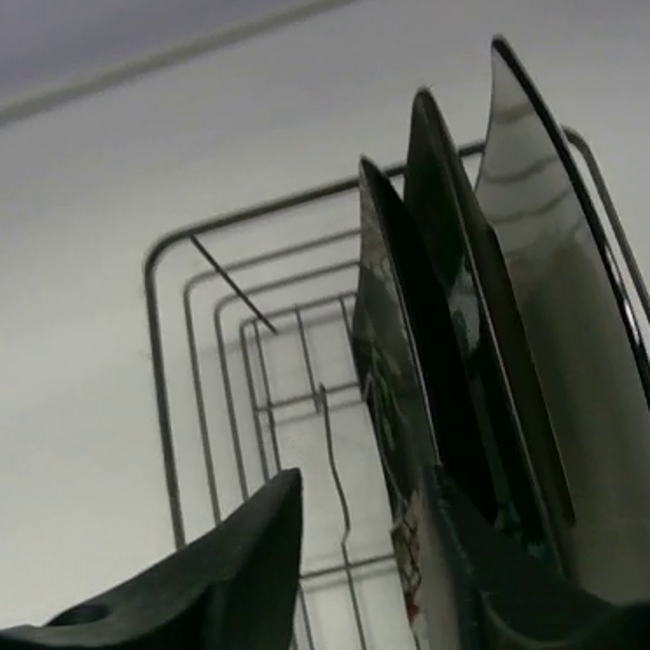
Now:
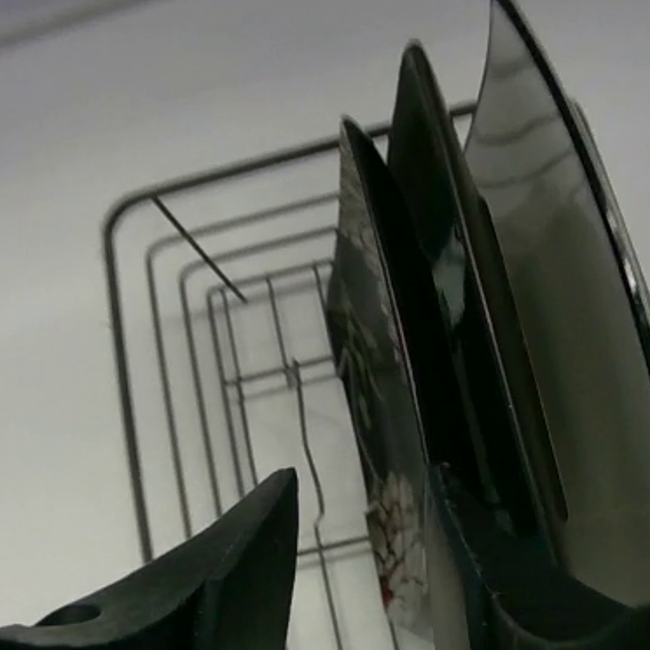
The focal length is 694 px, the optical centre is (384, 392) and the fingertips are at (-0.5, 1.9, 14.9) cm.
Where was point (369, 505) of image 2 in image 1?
[394, 524]
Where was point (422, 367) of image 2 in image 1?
[436, 386]
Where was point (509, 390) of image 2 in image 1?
[515, 408]
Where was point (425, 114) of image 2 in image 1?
[435, 155]
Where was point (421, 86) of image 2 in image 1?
[431, 129]
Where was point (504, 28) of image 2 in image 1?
[505, 77]
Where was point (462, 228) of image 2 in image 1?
[469, 259]
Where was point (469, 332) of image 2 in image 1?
[483, 357]
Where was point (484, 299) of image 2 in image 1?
[491, 323]
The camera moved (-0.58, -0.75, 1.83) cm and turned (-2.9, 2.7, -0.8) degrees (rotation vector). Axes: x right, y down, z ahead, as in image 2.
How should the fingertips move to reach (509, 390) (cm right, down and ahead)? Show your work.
Same point in image 1: (515, 408)
Lens distortion: small
Without the rotation = (515, 408) rotated by (2.9, -2.7, 0.8) degrees = (481, 374)
Shift in x = 481 − 509 = -28 px
Pixels from centre = 481 − 384 = 97 px
Depth = (focal length × move right − pixels from centre × move ahead) ÷ shift = (694 × (-0.58) − 97 × 1.83) ÷ (-28) = (-402.52 − 177.51) ÷ (-28) = -580.03 ÷ (-28) = 20.7 cm
Right of the camera = (x − centre x) × depth ÷ focal length = (509 − 384) × 20.7 ÷ 694 = 3.7 cm
Down from the camera = (y − centre y) × depth ÷ focal length = (390 − 392) × 20.7 ÷ 694 = -0.1 cm
Offset = (right, down, depth) − fingertips = (3.7, -0.1, 20.7) − (-0.5, 1.9, 14.9) = (4.2, -2.0, 5.8) cm
If I closed now, would that point be between the fingertips? no
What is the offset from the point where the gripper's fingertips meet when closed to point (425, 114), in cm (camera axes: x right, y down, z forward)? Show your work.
Same point in image 1: (435, 155)
Lens distortion: small
Without the rotation = (435, 155) rotated by (2.9, -2.7, 0.8) degrees = (406, 116)
Shift in x = 406 − 425 = -19 px
Pixels from centre = 406 − 384 = 22 px
Depth = (focal length × move right − pixels from centre × move ahead) ÷ shift = (694 × (-0.58) − 22 × 1.83) ÷ (-19) = (-402.52 − 40.26) ÷ (-19) = -442.78 ÷ (-19) = 23.3 cm
Right of the camera = (x − centre x) × depth ÷ focal length = (425 − 384) × 23.3 ÷ 694 = 1.4 cm
Down from the camera = (y − centre y) × depth ÷ focal length = (114 − 392) × 23.3 ÷ 694 = -9.3 cm
Offset = (right, down, depth) − fingertips = (1.4, -9.3, 23.3) − (-0.5, 1.9, 14.9) = (1.9, -11.2, 8.4) cm
If I closed now, would that point be between the fingertips? no
